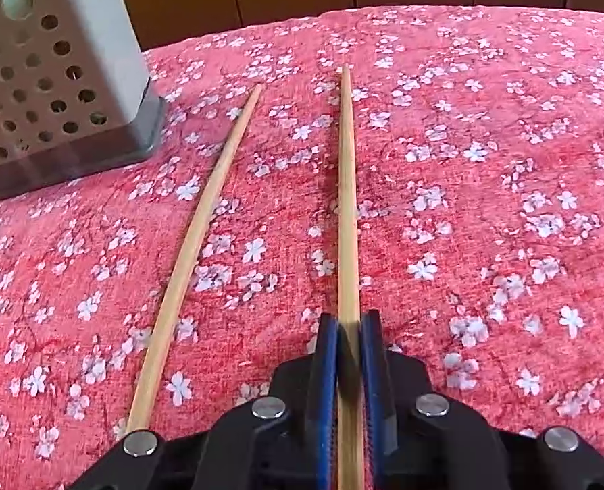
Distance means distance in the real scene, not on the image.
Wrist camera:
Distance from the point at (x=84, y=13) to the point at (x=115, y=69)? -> 3.6 centimetres
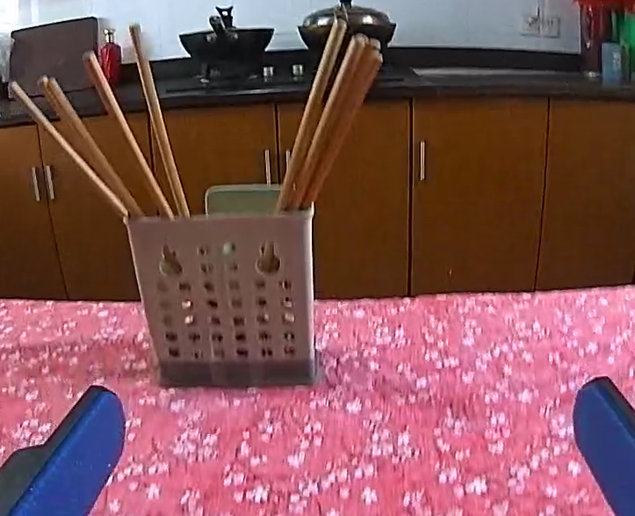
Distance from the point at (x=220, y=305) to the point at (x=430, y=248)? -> 132.7 centimetres
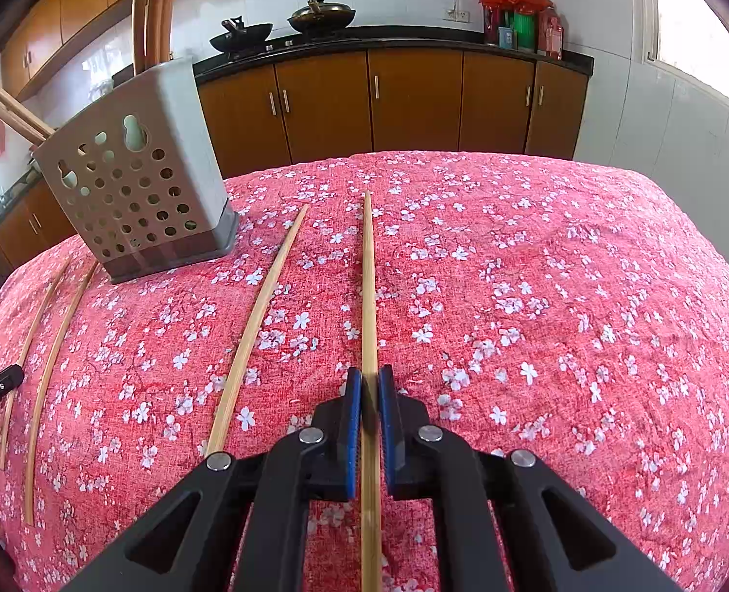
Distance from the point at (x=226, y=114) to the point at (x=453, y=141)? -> 107.0 centimetres
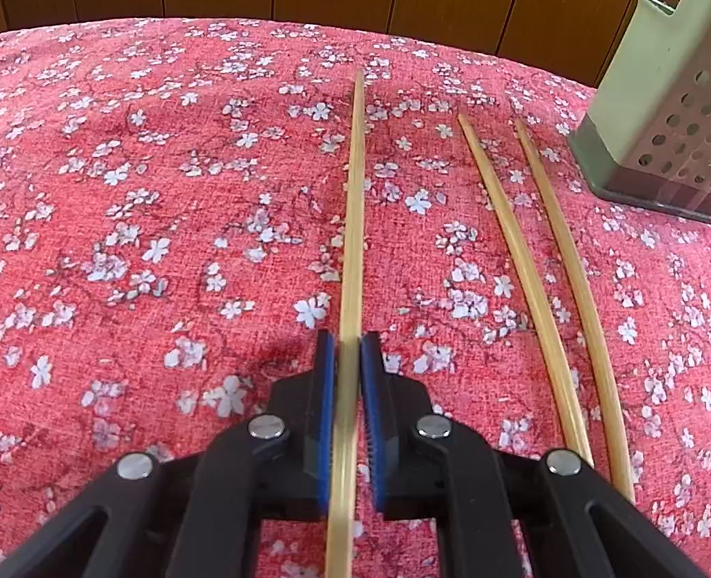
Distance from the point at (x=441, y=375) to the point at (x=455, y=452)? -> 6.6 centimetres
